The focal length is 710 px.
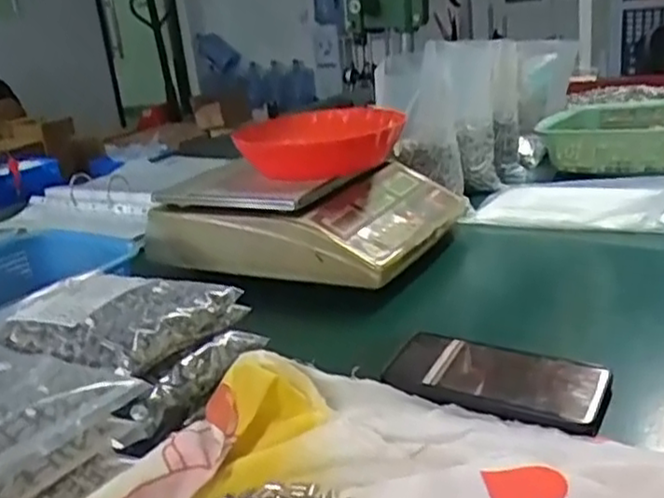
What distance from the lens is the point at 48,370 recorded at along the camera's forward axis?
44.8 cm

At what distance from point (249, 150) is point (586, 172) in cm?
54.1

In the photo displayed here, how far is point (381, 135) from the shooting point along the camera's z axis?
0.781 metres

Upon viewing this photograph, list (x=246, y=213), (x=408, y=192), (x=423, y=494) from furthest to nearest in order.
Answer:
(x=408, y=192) > (x=246, y=213) > (x=423, y=494)

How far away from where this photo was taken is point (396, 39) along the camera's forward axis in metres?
1.521

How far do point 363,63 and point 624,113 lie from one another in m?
0.688

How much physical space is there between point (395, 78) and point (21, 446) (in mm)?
698

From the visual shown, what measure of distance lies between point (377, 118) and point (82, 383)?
0.565m

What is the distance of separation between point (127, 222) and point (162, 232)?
278 millimetres

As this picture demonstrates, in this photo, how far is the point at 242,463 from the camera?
0.472 metres

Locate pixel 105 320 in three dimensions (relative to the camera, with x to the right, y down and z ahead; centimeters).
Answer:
(-16.3, 5.1, 51.1)

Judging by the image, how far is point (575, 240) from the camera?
0.858 meters

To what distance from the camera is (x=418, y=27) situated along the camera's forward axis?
1554 millimetres

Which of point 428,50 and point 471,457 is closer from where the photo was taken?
point 471,457

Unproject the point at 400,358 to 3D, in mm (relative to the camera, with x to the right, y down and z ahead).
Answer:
(55, 87, 564)

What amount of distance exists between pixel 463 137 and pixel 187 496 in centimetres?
73.9

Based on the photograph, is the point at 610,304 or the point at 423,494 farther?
the point at 610,304

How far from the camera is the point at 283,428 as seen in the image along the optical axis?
502 millimetres

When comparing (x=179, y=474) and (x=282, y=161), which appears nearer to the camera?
(x=179, y=474)

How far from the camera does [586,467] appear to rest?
1.344 feet

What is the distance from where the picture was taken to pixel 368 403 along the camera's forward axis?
21.36 inches

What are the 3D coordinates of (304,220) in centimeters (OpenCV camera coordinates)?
(-2.9, -3.0, 74.8)

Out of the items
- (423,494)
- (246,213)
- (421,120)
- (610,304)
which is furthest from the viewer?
(421,120)
